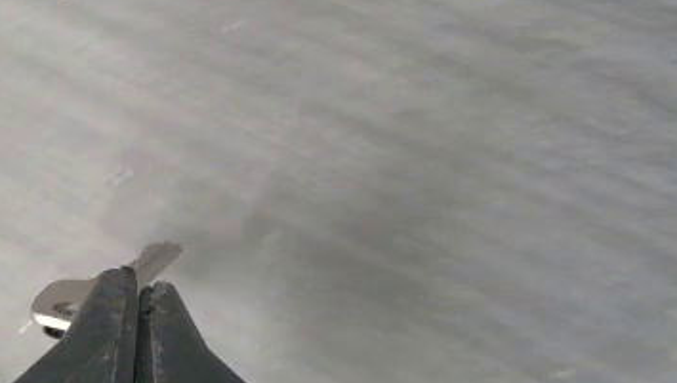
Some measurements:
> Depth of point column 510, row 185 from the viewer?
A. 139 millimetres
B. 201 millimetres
B. 201 millimetres
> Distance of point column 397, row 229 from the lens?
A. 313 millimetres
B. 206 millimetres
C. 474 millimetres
B. 206 millimetres
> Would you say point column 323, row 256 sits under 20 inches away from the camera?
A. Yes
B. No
A. Yes
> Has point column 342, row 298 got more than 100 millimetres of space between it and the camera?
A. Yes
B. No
A. Yes
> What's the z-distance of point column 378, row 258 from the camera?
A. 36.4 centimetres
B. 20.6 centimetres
B. 20.6 centimetres
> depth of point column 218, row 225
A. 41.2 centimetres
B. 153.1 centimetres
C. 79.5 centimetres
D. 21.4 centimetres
D. 21.4 centimetres
